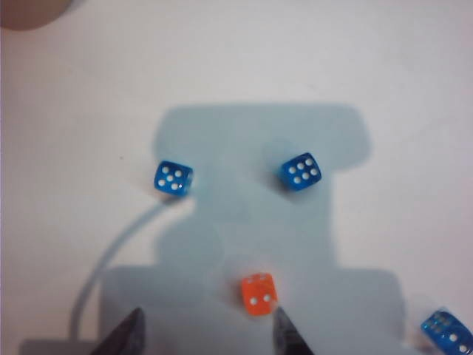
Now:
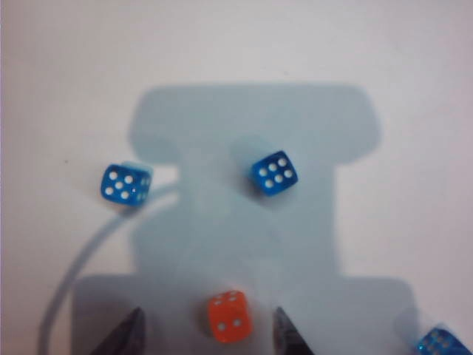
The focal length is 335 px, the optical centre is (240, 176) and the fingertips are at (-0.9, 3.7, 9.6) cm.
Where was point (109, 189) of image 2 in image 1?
[161, 181]
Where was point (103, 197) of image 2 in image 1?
[155, 188]
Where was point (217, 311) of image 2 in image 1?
[249, 288]
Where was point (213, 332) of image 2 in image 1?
[246, 305]
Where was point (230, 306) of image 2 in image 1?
[260, 284]
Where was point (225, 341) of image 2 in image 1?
[255, 313]
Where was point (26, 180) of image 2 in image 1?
[86, 173]
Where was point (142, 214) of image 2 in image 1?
[185, 204]
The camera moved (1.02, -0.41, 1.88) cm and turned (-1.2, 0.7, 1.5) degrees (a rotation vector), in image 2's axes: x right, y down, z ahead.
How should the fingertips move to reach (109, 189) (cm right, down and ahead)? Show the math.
In image 1: (161, 181)
Lens distortion: small
Without the rotation = (161, 181) rotated by (1.2, -0.7, -1.5) degrees = (157, 176)
Parallax in x = 157 − 109 = 48 px
Pixels from centre = 157 − 240 = -83 px
Depth = (focal length × move right − pixels from centre × move ahead) ÷ parallax = (335 × 1.02 − (-83) × 1.88) ÷ 48 = (341.7 − (-156.04)) ÷ 48 = 497.74 ÷ 48 = 10.4 cm
Right of the camera = (x − centre x) × depth ÷ focal length = (109 − 240) × 10.4 ÷ 335 = -4.1 cm
Down from the camera = (y − centre y) × depth ÷ focal length = (189 − 176) × 10.4 ÷ 335 = 0.4 cm
From the fingertips = (right, down, depth) − fingertips = (-4.1, 0.4, 10.4) − (-0.9, 3.7, 9.6) = (-3.2, -3.3, 0.8) cm
Between the fingers? no
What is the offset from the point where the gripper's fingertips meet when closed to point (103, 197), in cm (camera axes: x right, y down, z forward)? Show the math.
In image 1: (155, 188)
Lens distortion: small
Without the rotation = (155, 188) rotated by (1.2, -0.7, -1.5) degrees = (151, 183)
Parallax in x = 151 − 103 = 48 px
Pixels from centre = 151 − 240 = -89 px
Depth = (focal length × move right − pixels from centre × move ahead) ÷ parallax = (335 × 1.02 − (-89) × 1.88) ÷ 48 = (341.7 − (-167.32)) ÷ 48 = 509.02 ÷ 48 = 10.6 cm
Right of the camera = (x − centre x) × depth ÷ focal length = (103 − 240) × 10.6 ÷ 335 = -4.3 cm
Down from the camera = (y − centre y) × depth ÷ focal length = (197 − 176) × 10.6 ÷ 335 = 0.7 cm
From the fingertips = (right, down, depth) − fingertips = (-4.3, 0.7, 10.6) − (-0.9, 3.7, 9.6) = (-3.4, -3.0, 1.0) cm
Between the fingers? no
